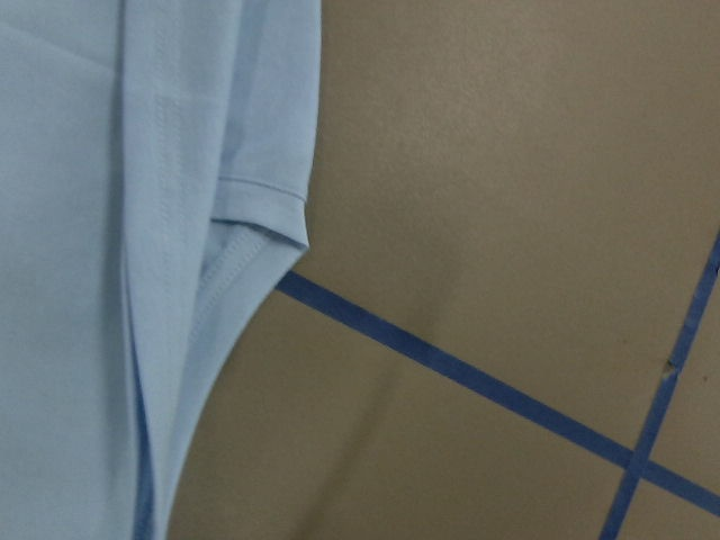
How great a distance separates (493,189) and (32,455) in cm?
22.6

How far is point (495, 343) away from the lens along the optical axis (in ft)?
0.83

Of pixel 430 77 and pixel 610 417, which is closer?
pixel 430 77

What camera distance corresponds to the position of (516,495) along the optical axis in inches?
9.93

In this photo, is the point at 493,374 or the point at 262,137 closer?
the point at 262,137

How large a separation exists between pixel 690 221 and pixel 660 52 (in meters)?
0.09

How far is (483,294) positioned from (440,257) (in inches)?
1.12

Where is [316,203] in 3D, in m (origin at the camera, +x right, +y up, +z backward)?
(-0.020, 0.029, -0.229)

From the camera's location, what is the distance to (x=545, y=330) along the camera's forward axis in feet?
0.85

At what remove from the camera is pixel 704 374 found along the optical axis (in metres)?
0.29

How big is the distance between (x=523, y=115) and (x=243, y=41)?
138 mm

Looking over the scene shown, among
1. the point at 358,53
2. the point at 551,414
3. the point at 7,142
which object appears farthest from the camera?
the point at 551,414

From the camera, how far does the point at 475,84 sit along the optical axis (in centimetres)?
25.3

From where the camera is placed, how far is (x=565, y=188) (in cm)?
26.5

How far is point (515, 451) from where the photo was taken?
25.3cm

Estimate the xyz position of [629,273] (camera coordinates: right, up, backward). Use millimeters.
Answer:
(141, -3, -274)

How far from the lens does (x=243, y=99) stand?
8.67 inches

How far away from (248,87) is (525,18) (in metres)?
0.15

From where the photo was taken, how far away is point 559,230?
10.37 inches

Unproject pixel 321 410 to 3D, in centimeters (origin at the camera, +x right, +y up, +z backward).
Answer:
(-1.8, -6.2, -22.7)

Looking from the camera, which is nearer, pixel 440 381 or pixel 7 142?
pixel 7 142

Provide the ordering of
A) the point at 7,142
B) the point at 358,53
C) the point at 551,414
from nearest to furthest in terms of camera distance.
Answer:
the point at 7,142 → the point at 358,53 → the point at 551,414

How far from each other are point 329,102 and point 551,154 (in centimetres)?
11.6
